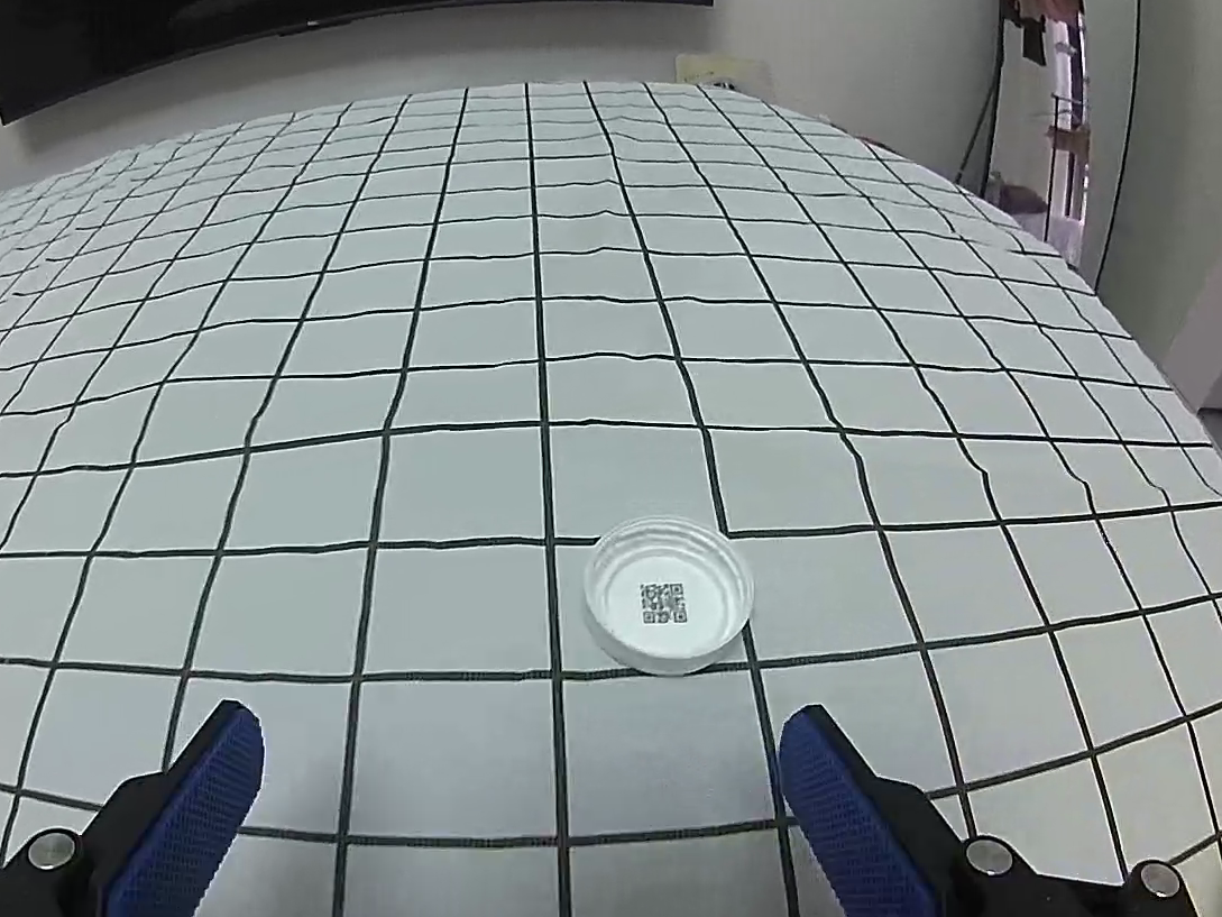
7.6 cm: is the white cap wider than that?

no

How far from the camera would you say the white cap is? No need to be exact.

The depth is 17 cm.

